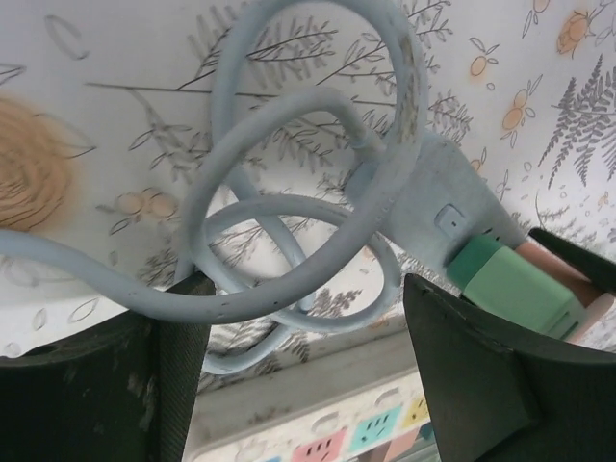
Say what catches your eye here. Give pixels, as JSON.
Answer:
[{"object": "coiled cable", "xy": [231, 307]}]

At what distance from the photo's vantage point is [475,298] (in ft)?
0.521

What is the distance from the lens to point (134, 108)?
110 mm

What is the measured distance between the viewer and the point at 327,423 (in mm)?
202

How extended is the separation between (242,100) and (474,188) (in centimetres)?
9.9

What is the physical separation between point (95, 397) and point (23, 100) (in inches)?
3.13

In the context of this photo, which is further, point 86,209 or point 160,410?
point 86,209

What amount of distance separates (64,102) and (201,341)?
8.5cm

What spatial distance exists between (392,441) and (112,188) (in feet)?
0.842

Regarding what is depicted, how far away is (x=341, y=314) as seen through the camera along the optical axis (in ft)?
0.685

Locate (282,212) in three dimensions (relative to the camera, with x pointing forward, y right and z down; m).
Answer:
(0.136, -0.008, -0.007)

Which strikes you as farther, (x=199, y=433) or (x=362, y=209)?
(x=199, y=433)

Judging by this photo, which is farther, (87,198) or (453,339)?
(87,198)

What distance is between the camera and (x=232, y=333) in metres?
0.178

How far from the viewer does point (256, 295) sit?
9.5 centimetres

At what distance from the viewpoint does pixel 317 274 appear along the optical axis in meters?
0.094

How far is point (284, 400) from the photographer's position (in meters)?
0.191

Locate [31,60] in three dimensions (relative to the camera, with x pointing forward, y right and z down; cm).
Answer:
(9.4, -6.9, -4.3)
